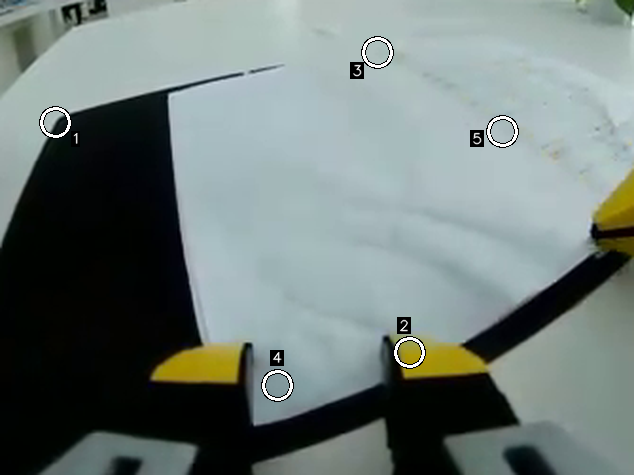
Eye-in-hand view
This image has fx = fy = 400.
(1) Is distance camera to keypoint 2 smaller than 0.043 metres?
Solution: No
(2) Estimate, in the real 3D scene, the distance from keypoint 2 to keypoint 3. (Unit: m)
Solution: distance from keypoint 2 to keypoint 3 is roughly 0.308 metres
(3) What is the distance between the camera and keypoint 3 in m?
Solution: From the lens, keypoint 3 is about 0.336 metres away.
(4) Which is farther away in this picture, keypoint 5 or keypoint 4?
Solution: For keypoint 5 versus keypoint 4, the deeper object is keypoint 5.
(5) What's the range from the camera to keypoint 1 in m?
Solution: The estimated depth of keypoint 1 from the camera is 0.296 metres.
